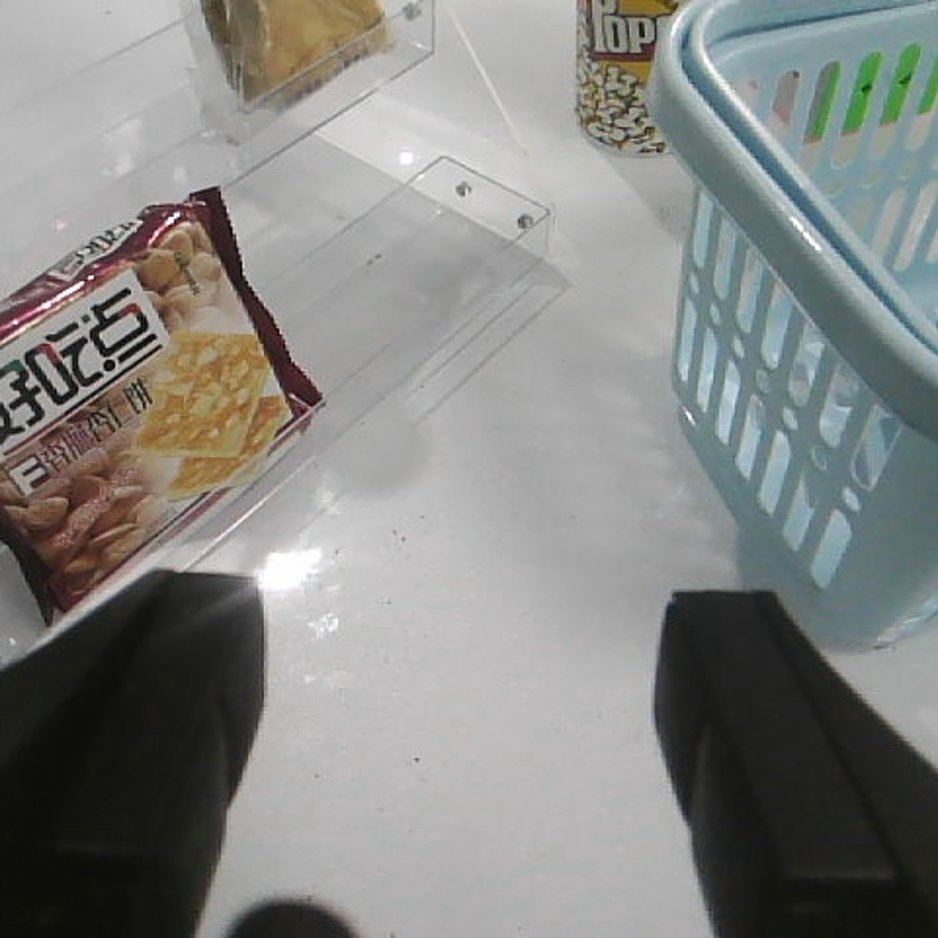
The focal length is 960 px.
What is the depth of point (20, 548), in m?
0.363
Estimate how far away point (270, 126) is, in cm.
44.1
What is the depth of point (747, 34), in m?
0.371
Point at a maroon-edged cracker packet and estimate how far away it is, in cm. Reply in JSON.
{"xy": [129, 389], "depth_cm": 37.2}
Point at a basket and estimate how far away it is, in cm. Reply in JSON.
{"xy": [886, 337], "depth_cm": 25.5}
